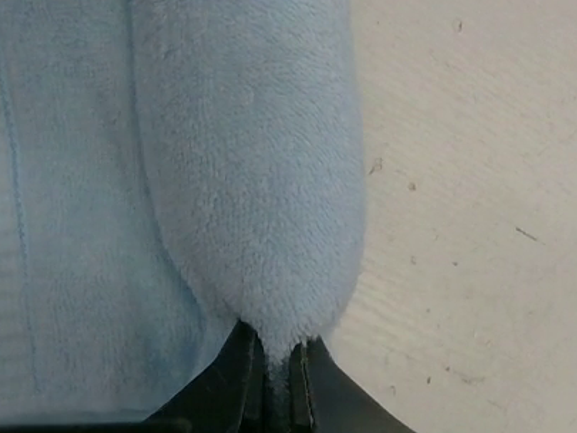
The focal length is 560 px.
I need the depth offset of the spot at pixel (542,126) relative to the spot at pixel (272,318), please. Use meters.
0.095
I need the depth offset of the spot at pixel (43,2) relative to the spot at pixel (254,147), please. Use meters.
0.040
how far away is the spot at pixel (254,147) from the spot at pixel (542,126)
Use meters.
0.136
How far off is the spot at pixel (442,346) from the spot at pixel (272,318)? Use meters.
0.095
